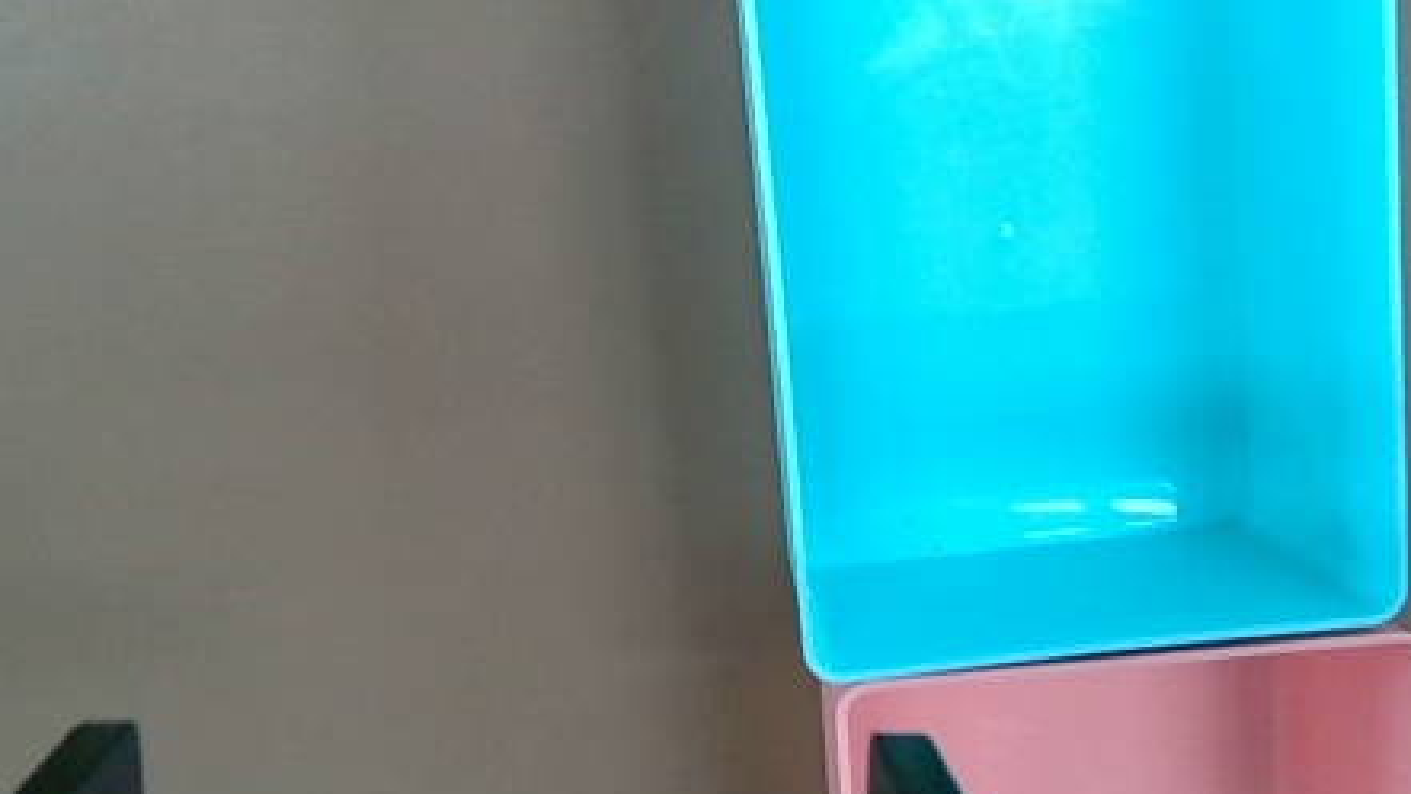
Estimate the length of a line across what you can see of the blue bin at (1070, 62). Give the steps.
True size ≈ 25.0 cm
Edge pixels: (766, 264), (1397, 207)
Size in the image = √((1397 − 766)² + (264 − 207)²) = 634 px
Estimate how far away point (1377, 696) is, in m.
0.526
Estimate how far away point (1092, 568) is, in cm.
55.8
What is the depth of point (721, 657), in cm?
59.2
